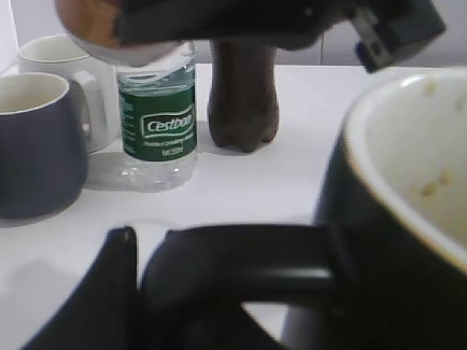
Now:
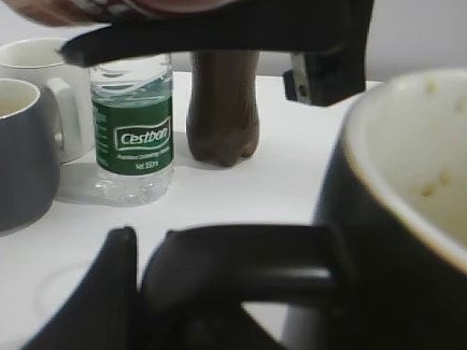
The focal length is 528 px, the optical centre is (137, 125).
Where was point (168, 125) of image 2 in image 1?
[192, 112]
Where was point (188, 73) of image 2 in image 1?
[209, 64]
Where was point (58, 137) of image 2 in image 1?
[86, 127]
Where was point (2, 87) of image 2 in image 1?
[32, 81]
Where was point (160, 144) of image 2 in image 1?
[185, 131]
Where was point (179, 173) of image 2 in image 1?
[201, 160]
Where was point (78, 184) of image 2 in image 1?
[105, 172]
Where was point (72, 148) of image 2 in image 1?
[99, 137]
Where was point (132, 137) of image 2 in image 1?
[158, 124]
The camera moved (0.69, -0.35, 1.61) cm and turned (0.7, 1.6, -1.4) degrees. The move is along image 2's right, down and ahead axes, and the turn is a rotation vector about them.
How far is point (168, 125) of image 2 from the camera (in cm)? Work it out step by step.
Match in image 1: (192, 112)
Lens distortion: small
Corrected for the turn = (192, 112) rotated by (-0.7, -1.6, 1.4) degrees = (177, 120)
Disparity in x = 177 − 168 = 9 px, too small to triangulate
Depth by eye ≈ 37.5 cm
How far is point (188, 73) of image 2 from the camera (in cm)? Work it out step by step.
Match in image 1: (209, 64)
Lens distortion: small
Corrected for the turn = (209, 64) rotated by (-0.7, -1.6, 1.4) degrees = (195, 72)
Disparity in x = 195 − 188 = 7 px, too small to triangulate
Depth by eye ≈ 63.1 cm
